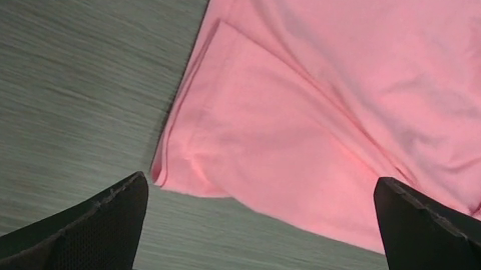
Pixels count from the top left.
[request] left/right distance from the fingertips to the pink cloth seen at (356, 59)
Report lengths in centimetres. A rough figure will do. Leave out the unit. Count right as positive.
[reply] +8
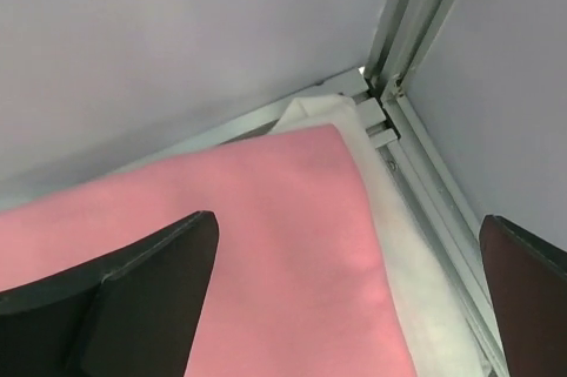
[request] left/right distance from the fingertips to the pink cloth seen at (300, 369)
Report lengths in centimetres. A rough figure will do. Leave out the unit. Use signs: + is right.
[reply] -3
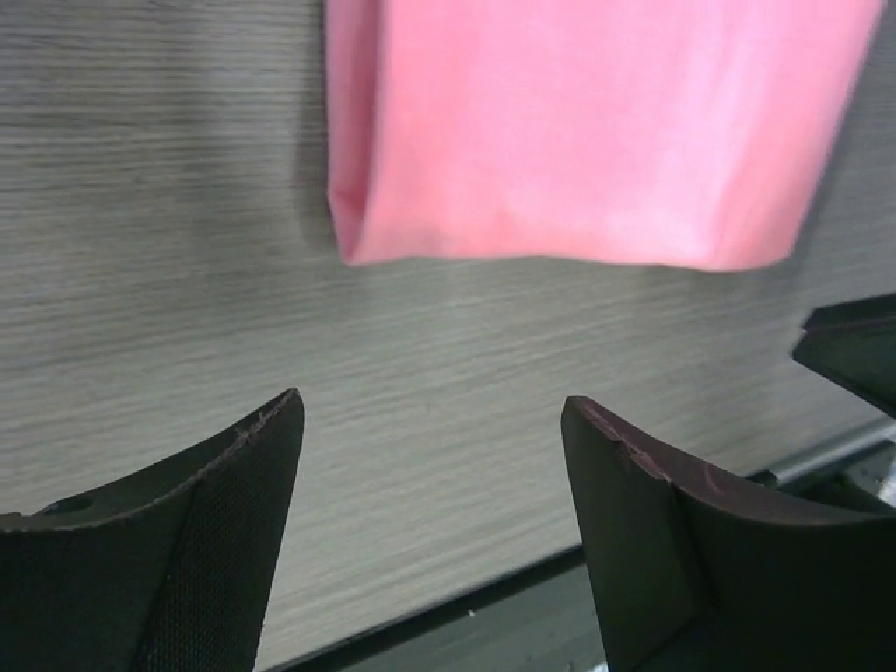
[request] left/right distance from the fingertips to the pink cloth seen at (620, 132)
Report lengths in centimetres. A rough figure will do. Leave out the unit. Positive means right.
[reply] +6
